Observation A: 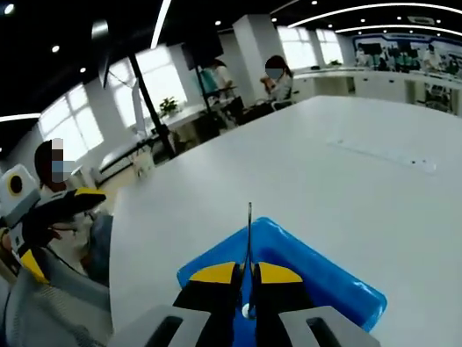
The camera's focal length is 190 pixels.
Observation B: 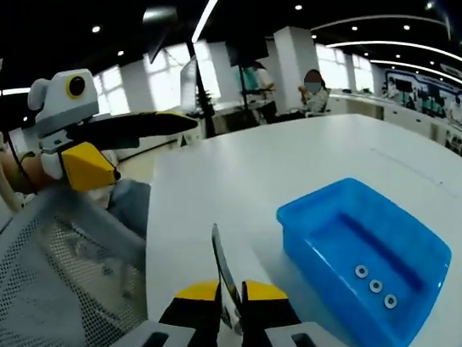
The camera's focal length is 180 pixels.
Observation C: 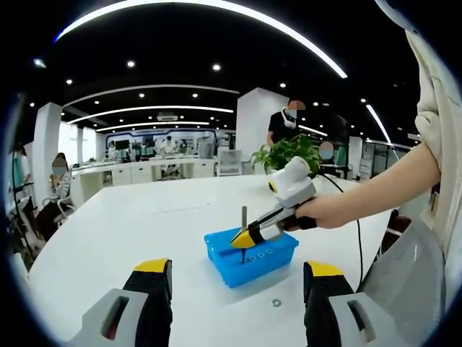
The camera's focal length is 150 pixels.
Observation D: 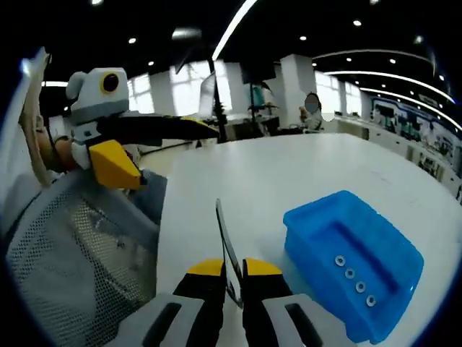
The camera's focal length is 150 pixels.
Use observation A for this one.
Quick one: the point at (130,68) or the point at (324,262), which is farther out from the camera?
point at (130,68)
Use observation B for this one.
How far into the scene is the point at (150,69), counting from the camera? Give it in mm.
3287
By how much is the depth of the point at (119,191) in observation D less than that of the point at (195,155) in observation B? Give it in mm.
364
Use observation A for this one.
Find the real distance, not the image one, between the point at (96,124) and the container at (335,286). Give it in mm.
4484
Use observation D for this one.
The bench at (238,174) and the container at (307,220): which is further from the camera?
bench
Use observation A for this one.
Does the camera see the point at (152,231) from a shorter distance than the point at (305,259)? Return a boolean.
false
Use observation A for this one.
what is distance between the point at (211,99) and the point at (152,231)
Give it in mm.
2149
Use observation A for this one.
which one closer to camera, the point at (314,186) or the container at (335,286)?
container at (335,286)
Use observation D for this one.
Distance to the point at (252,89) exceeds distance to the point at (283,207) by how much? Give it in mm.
1274
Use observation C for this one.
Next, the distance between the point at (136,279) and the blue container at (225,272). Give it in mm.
178
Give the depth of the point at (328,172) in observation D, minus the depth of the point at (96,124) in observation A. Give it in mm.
-2833
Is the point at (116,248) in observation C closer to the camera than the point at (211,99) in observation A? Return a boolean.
true
